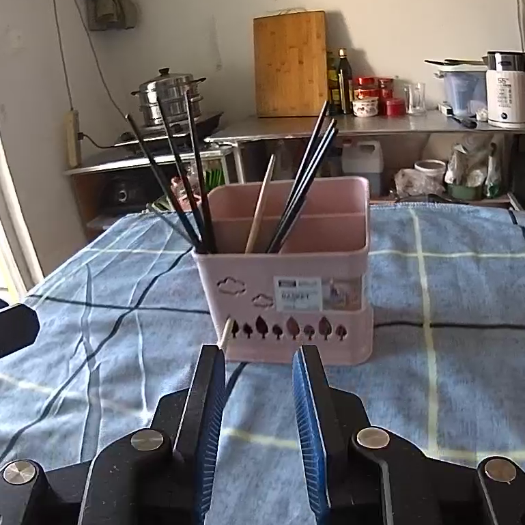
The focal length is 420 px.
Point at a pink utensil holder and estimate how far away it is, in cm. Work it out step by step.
Location: (301, 295)
Edge pixels: (200, 275), (366, 270)
Size in the image = sqrt((366 - 200)**2 + (275 - 270)**2) = 166 px
Actual size ~ 14.0 cm
Distance from the camera = focal length * actual size / size in the image = 420 * 14.0 / 166 = 35.4 cm
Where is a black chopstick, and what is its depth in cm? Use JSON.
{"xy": [207, 216], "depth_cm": 37.4}
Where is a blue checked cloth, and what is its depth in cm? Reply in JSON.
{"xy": [502, 345], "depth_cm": 33.2}
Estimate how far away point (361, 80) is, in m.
1.52
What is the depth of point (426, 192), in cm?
149.1
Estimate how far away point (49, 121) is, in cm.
148.9
